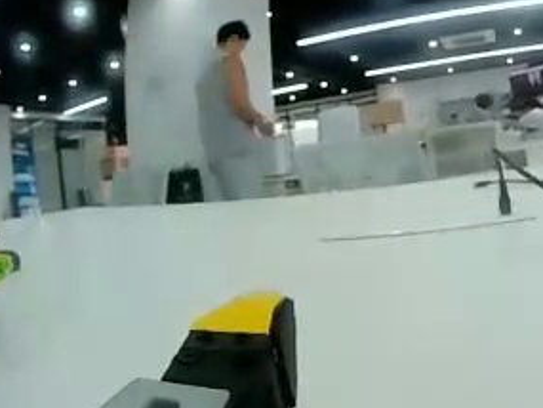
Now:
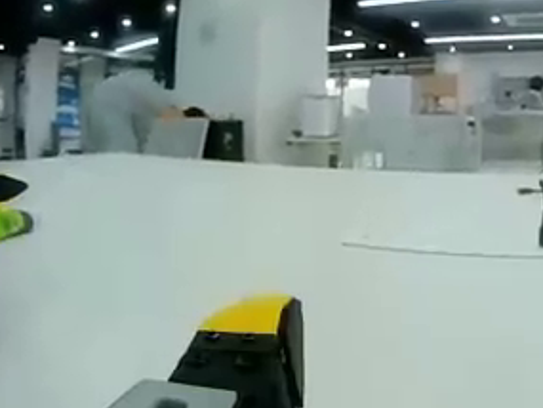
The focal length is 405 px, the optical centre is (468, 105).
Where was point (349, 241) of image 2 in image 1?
[327, 238]
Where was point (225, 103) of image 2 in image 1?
[179, 154]
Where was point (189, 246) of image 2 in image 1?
[176, 262]
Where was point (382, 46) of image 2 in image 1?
[323, 85]
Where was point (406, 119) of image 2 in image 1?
[358, 143]
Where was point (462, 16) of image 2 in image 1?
[400, 44]
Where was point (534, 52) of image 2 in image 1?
[474, 72]
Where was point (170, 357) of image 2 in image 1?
[179, 336]
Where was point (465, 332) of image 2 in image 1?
[449, 278]
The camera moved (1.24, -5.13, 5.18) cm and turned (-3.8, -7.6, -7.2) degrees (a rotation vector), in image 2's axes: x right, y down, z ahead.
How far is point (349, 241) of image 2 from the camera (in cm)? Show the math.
Same point in image 1: (327, 238)
Lens distortion: too large to triangulate
Depth by eye ≈ 49.1 cm
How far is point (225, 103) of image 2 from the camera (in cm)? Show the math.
Same point in image 1: (179, 154)
Lens distortion: too large to triangulate
Depth by eye ≈ 267.7 cm
